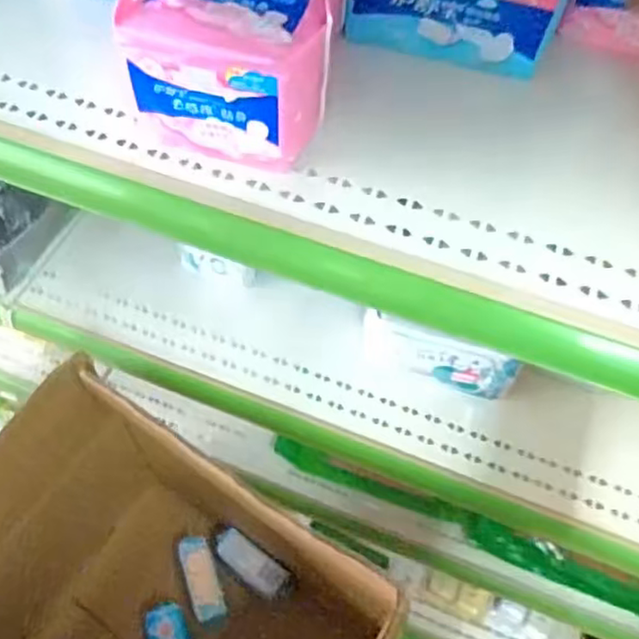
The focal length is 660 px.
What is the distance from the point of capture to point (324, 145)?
1.518ft

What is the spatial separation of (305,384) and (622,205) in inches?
14.97

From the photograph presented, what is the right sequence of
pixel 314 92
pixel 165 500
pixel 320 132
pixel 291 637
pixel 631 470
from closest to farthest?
1. pixel 314 92
2. pixel 320 132
3. pixel 631 470
4. pixel 291 637
5. pixel 165 500

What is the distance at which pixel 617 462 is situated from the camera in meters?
0.68

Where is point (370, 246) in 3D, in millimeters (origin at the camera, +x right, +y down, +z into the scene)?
(33, -47, 424)

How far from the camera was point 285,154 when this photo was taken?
435mm

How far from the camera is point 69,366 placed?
2.204ft

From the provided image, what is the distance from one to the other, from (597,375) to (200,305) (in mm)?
473

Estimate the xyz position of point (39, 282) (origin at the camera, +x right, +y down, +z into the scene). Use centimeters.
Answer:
(-32.7, -4.3, 76.4)

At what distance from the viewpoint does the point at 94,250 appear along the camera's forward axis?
0.77 metres

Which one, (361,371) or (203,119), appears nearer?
(203,119)

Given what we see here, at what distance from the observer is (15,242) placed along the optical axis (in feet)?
2.46

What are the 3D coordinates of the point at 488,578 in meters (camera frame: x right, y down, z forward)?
(0.237, 0.361, 0.950)

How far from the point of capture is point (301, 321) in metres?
0.75

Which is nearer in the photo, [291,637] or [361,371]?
[361,371]

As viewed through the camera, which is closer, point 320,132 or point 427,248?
point 427,248

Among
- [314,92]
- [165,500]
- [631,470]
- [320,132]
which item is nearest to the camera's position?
[314,92]

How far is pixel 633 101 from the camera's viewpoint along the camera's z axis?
48.0cm

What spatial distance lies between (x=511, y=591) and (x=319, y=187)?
0.74 metres

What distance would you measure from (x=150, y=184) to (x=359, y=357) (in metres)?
0.35

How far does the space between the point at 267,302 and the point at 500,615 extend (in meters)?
0.81

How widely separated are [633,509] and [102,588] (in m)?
0.73

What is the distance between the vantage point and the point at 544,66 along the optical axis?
505mm
